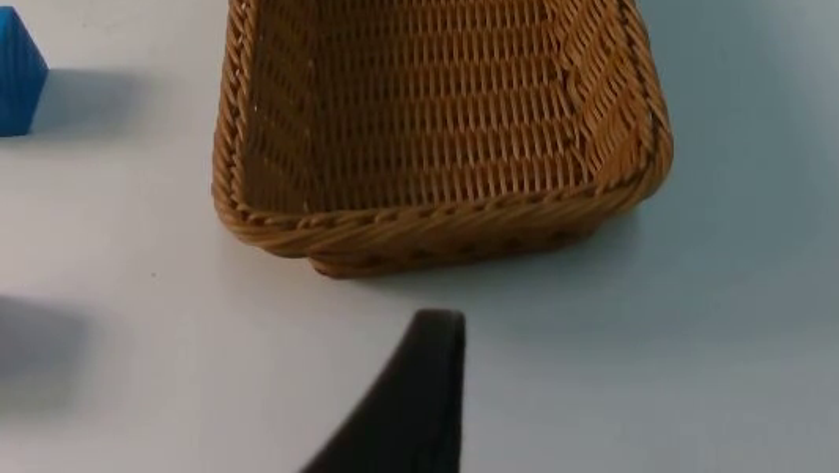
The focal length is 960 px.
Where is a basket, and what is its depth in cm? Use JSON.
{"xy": [260, 79], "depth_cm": 45.1}
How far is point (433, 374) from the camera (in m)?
0.093
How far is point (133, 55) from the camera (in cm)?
54.8
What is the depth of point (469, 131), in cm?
49.7
